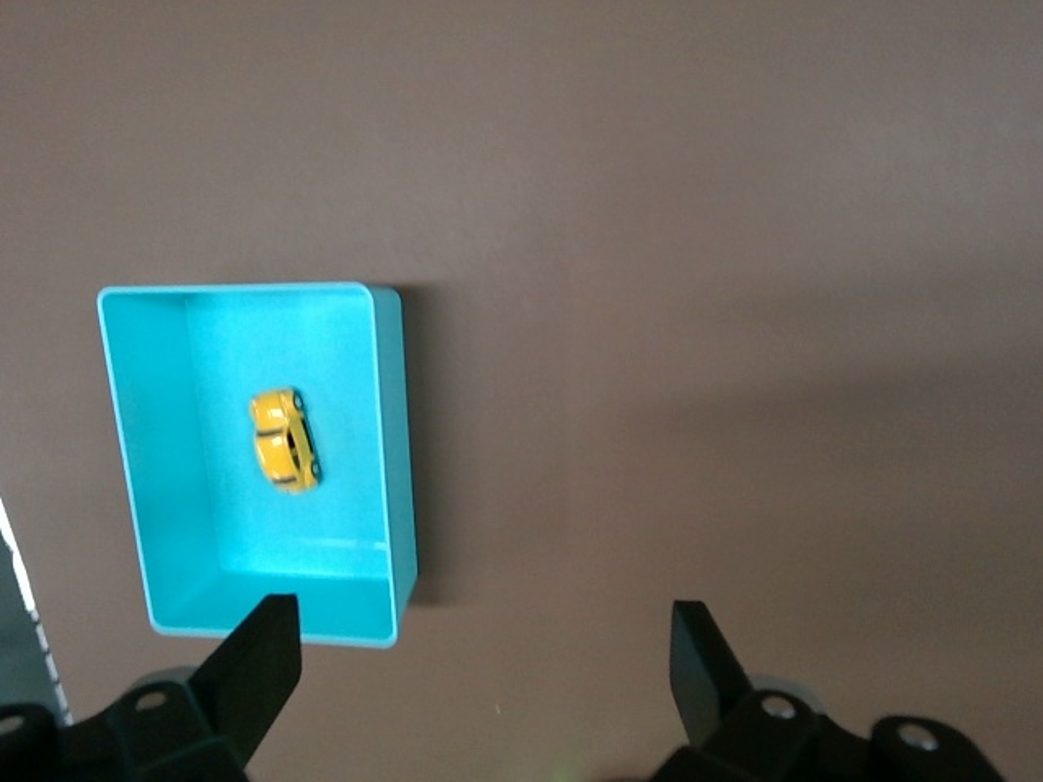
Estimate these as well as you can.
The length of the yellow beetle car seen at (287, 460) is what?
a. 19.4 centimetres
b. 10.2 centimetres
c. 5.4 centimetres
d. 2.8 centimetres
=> b
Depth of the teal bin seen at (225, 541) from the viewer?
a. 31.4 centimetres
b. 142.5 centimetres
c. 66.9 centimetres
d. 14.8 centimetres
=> c
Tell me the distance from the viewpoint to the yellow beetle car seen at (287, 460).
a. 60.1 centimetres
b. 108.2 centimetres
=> a
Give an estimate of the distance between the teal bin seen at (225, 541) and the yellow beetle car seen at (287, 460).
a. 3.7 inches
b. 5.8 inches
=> b
